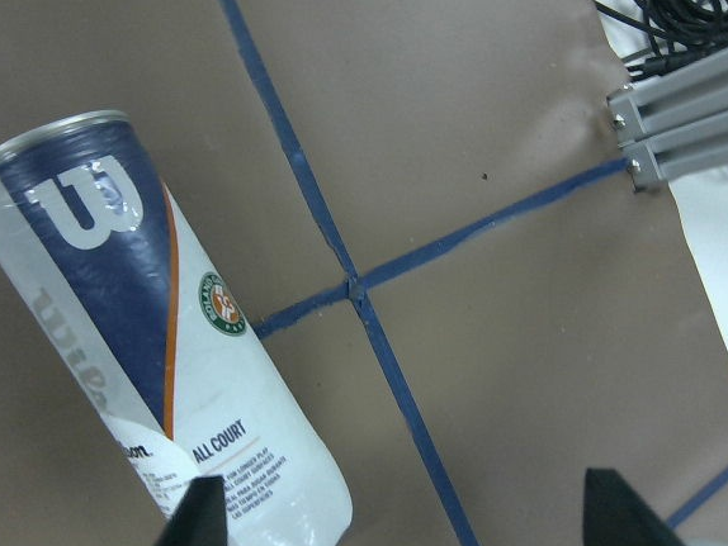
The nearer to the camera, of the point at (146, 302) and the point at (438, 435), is the point at (146, 302).
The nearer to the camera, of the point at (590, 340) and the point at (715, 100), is the point at (715, 100).
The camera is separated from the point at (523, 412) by 36.3 cm.
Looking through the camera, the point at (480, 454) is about 35.2 cm away.
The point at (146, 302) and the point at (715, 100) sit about 31.9 cm from each other.
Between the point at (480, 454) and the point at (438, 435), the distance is 3.1 cm.
